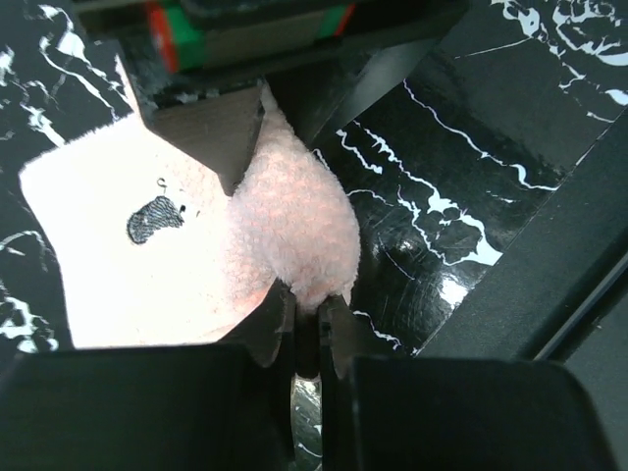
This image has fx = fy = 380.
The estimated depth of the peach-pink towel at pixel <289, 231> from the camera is eleven centimetres.
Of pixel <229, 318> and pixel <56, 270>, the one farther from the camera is pixel <56, 270>.
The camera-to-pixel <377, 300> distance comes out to seventeen centimetres.
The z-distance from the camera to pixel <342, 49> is seven centimetres.
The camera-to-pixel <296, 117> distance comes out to thirteen centimetres.
